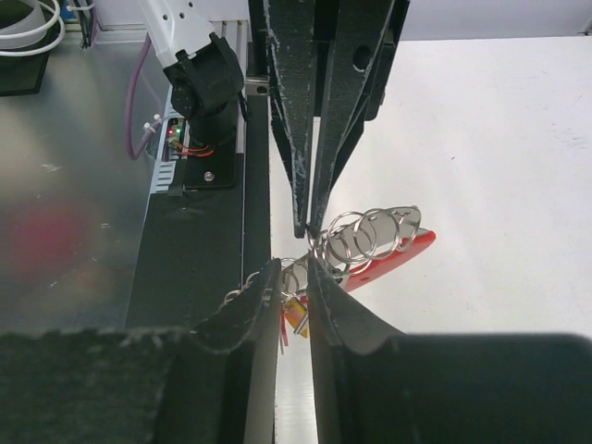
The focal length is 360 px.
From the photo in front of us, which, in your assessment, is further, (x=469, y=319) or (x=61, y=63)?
(x=61, y=63)

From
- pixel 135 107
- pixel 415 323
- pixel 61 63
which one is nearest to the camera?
pixel 415 323

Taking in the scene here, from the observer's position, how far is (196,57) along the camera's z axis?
409mm

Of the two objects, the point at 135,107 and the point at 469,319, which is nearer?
the point at 469,319

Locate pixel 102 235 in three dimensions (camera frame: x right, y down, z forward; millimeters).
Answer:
(-249, 11, 458)

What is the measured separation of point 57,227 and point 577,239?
677 mm

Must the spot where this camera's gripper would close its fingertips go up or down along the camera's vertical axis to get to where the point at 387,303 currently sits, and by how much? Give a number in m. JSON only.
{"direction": "down", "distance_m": 0.072}

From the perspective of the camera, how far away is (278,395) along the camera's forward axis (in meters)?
0.37

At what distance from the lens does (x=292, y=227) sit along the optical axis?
1.548ft

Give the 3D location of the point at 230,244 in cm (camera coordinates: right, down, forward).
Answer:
(-8.3, 2.2, 45.4)

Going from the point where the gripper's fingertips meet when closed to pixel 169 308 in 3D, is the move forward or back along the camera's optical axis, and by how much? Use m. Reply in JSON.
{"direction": "forward", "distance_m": 0.259}

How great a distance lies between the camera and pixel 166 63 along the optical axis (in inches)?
16.32

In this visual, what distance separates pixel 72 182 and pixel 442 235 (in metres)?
0.51

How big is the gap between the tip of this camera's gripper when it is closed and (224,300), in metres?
0.29

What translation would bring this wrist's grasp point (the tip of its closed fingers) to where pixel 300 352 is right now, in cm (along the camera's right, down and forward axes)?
(0.5, 11.9, 24.1)

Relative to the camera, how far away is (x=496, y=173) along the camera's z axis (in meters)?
0.52

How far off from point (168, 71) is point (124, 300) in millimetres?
272

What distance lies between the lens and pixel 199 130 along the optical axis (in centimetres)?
50.4

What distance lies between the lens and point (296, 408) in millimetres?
362

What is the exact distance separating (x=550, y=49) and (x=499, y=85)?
0.17 metres

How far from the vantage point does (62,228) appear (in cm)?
46.3

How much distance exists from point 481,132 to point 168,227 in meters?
0.49

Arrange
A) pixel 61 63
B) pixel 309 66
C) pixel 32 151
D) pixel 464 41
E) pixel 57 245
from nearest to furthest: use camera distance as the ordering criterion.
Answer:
pixel 309 66
pixel 57 245
pixel 32 151
pixel 61 63
pixel 464 41

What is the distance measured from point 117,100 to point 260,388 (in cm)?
64.7

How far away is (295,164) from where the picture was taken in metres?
0.17

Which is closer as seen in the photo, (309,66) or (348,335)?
(348,335)

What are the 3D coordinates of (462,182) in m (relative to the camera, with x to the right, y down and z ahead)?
(0.236, -0.063, 0.512)
